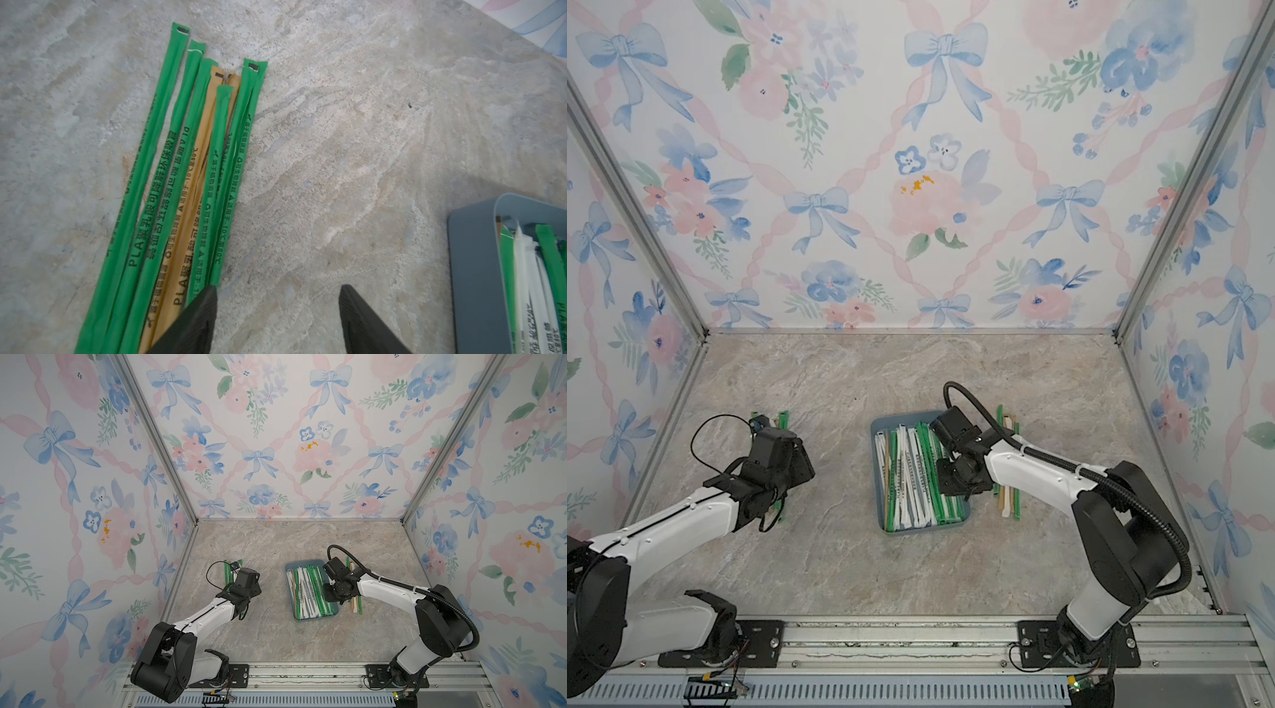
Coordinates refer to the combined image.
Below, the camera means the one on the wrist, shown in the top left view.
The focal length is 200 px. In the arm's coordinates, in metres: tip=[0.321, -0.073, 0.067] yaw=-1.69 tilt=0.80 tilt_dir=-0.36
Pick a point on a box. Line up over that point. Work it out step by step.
Box: pixel (473, 276)
Spot straight below the gripper: (263, 276)
Offset right in the picture ≈ 0.165 m
Offset up in the picture ≈ -0.003 m
Picture right, in the arm's axes = (cos(yaw), sin(yaw)) = (cos(-1.69), sin(-1.69)) = (-0.119, -0.993)
Picture up, in the arm's axes = (-sin(yaw), cos(yaw)) = (0.993, -0.119)
Move = offset right · picture right + offset up · picture up = 0.165 · (-0.119, -0.993) + (-0.003) · (0.993, -0.119) = (-0.023, -0.163) m
New position = tip + move = (0.321, -0.073) + (-0.023, -0.163) = (0.298, -0.236) m
Length of the move = √((-0.023)² + (-0.163)²) = 0.165 m
Already lined up (within 0.02 m)? 0.165 ≥ 0.02, so no
